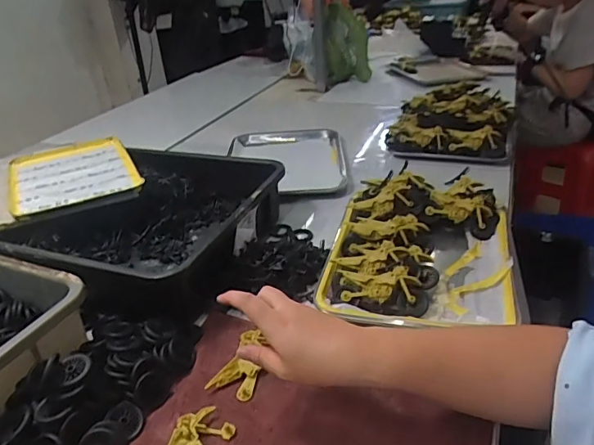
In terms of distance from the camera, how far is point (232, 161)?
0.86 meters

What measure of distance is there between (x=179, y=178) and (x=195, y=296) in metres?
0.35

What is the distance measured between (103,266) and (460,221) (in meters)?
0.54

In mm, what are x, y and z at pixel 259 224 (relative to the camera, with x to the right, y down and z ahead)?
(-62, 3, 781)

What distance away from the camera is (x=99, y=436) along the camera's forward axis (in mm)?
441

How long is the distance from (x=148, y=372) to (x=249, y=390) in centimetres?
11.1

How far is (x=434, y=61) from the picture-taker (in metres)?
1.69

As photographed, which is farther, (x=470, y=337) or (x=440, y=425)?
(x=440, y=425)

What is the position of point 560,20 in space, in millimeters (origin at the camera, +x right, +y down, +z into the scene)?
(953, -729, 1682)

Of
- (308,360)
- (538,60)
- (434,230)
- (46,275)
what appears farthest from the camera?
(538,60)

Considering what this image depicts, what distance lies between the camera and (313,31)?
176.8cm

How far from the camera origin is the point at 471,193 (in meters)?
0.77

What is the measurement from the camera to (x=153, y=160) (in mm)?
895

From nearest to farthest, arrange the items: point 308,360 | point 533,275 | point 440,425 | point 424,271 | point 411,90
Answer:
point 308,360
point 440,425
point 424,271
point 533,275
point 411,90

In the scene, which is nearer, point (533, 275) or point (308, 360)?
point (308, 360)

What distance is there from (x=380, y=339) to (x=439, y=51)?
163.9cm

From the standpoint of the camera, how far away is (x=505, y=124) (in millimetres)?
990

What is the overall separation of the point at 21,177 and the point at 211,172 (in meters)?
0.34

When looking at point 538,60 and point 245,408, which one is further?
point 538,60

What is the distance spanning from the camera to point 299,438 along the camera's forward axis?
0.45 m

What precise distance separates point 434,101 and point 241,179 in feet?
1.59

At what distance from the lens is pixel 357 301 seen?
60.5 cm

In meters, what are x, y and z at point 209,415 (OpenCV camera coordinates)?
(-0.089, 0.195, 0.470)
